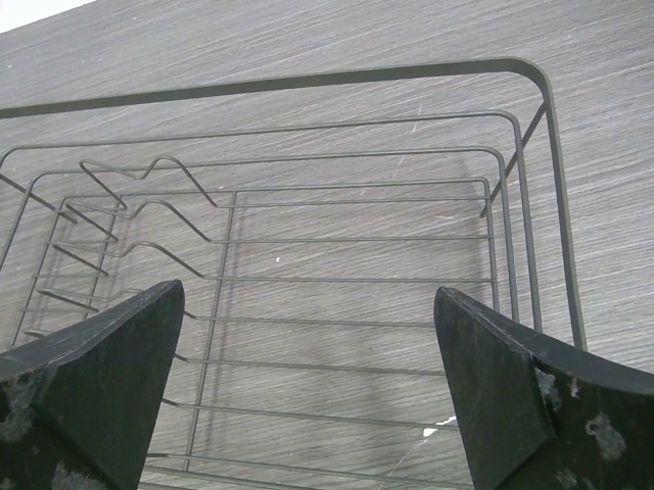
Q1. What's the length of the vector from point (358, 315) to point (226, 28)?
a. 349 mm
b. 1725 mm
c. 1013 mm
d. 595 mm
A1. a. 349 mm

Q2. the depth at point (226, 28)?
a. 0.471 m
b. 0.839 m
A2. a. 0.471 m

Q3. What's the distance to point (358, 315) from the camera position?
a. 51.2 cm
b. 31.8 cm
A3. b. 31.8 cm

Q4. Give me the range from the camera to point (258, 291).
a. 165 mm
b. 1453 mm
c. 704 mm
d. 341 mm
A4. d. 341 mm

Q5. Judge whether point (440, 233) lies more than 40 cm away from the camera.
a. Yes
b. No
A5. b. No

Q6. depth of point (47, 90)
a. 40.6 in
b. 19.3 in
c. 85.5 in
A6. b. 19.3 in

